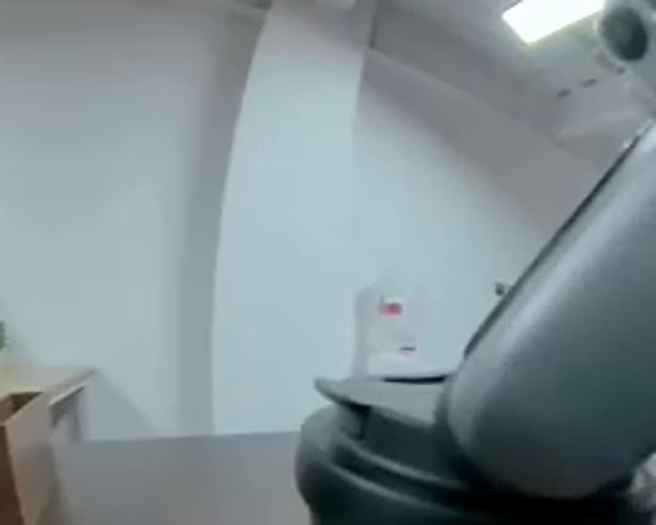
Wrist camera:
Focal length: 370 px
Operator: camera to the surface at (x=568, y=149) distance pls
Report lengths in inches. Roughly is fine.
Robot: About 105 in.
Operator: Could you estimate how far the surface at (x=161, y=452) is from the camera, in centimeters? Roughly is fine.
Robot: About 56 cm.
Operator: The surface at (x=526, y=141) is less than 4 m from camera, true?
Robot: Yep.
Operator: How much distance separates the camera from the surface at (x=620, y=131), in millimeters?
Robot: About 2660 mm.
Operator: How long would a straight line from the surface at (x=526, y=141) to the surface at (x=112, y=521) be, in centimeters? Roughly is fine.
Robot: About 298 cm.
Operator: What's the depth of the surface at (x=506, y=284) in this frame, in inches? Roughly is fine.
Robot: About 93 in.
